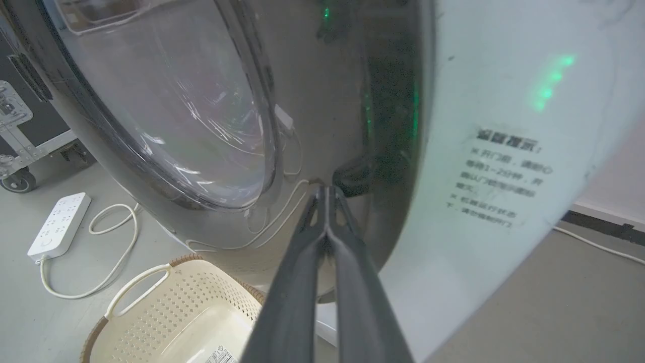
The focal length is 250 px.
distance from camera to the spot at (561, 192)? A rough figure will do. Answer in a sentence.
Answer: The distance from the camera to the spot at (561, 192) is 0.09 m.
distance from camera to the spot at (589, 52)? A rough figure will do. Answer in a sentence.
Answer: The distance from the camera to the spot at (589, 52) is 0.06 m.
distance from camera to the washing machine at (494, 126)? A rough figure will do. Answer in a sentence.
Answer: The distance from the camera to the washing machine at (494, 126) is 0.09 m.
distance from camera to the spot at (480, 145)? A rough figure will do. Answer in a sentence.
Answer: The distance from the camera to the spot at (480, 145) is 0.09 m.
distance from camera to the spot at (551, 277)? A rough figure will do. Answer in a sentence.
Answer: The distance from the camera to the spot at (551, 277) is 0.53 m.
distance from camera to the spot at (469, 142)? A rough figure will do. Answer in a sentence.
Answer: The distance from the camera to the spot at (469, 142) is 0.10 m.
